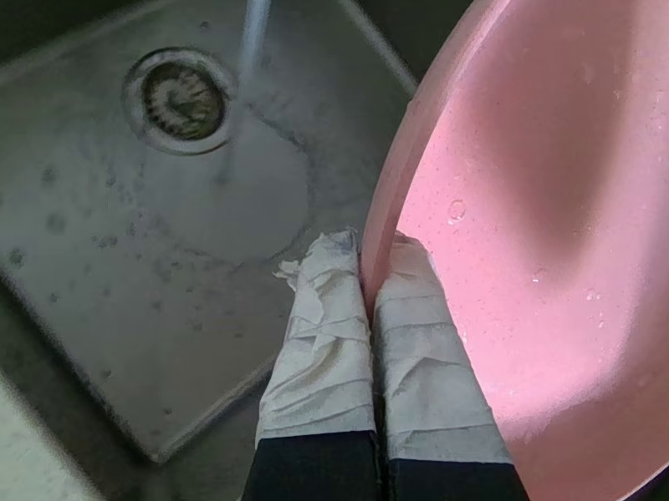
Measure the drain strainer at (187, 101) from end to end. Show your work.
Real size ≈ 10.6 cm
Endpoints: (124, 92), (226, 107)
Size in pixels = √((226 - 124)² + (107 - 92)²) = 103 px
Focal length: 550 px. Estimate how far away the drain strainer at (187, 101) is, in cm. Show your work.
Distance = focal length · real size / size in pixels = 550 · 10.6 / 103 = 56.6 cm
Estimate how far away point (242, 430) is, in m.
0.488
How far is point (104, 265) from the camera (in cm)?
50.7
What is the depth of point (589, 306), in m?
0.197
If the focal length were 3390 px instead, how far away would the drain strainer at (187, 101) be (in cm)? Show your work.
Distance = focal length · real size / size in pixels = 3390 · 10.6 / 103 = 348.9 cm
